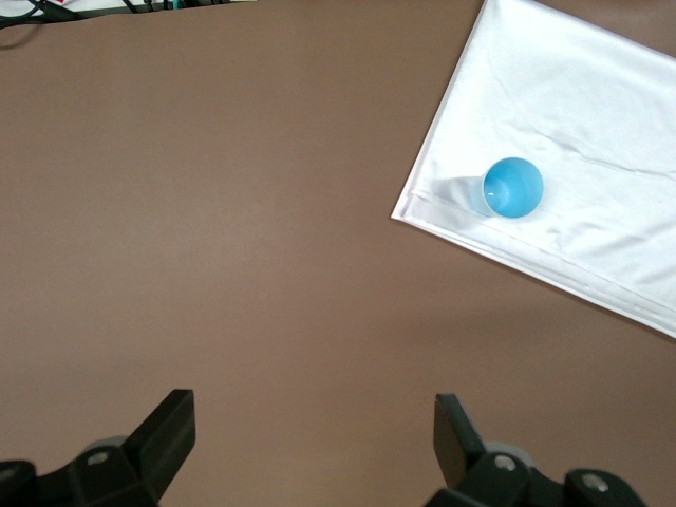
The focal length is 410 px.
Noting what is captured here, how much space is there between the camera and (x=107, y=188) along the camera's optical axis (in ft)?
1.936

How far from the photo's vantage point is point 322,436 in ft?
1.952

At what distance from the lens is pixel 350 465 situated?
0.595 m

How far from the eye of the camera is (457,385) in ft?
1.932

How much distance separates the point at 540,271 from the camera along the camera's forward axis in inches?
22.74

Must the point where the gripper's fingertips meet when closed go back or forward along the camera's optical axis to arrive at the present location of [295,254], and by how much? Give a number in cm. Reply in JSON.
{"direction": "forward", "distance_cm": 42.4}

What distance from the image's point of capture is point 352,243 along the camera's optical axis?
58.7 cm

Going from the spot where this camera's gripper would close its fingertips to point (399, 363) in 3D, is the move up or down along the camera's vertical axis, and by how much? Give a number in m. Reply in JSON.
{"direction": "down", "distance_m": 0.090}

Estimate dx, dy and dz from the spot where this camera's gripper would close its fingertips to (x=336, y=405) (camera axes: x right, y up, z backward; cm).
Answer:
(0.3, -15.1, -42.9)

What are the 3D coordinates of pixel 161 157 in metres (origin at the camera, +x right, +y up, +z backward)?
(-0.260, 0.145, -0.588)

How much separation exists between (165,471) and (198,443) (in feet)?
1.766

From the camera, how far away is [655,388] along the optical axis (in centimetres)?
58.3

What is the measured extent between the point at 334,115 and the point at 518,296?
0.368 m

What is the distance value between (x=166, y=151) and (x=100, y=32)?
19.6cm

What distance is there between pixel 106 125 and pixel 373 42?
40.2cm

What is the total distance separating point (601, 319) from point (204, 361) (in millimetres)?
576

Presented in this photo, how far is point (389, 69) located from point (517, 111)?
0.191 m

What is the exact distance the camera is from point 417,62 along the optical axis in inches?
22.74

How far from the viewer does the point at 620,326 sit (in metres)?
0.582

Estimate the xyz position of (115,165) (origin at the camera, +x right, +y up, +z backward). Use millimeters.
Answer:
(-327, 134, -589)

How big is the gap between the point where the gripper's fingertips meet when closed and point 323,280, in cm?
42.6

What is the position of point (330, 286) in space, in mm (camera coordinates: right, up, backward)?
(-16, -41, -589)
